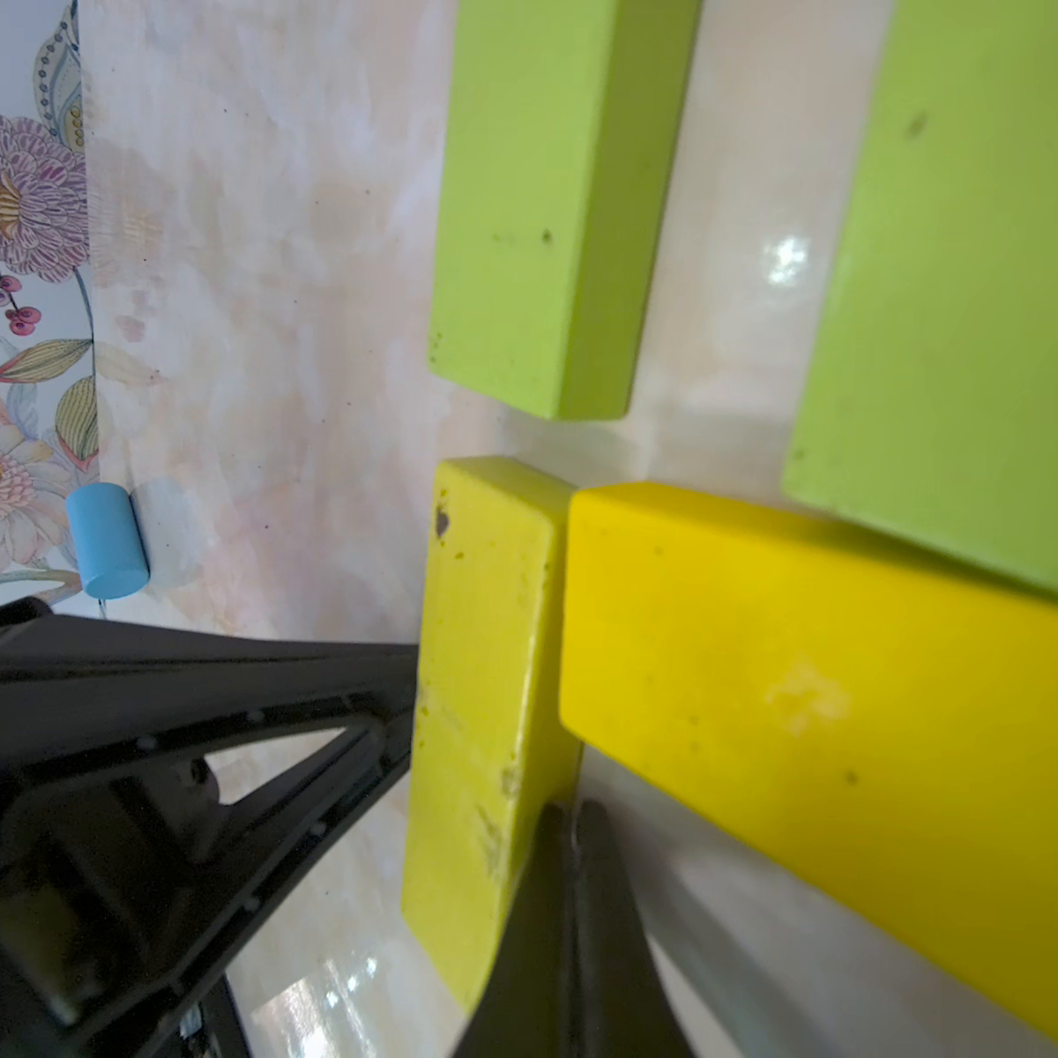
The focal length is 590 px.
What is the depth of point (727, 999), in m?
0.082
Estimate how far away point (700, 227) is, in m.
0.074
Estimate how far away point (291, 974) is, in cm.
22.1
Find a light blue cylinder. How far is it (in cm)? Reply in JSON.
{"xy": [100, 504], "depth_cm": 33.3}
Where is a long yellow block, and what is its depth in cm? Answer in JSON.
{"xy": [493, 747], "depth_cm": 8.5}
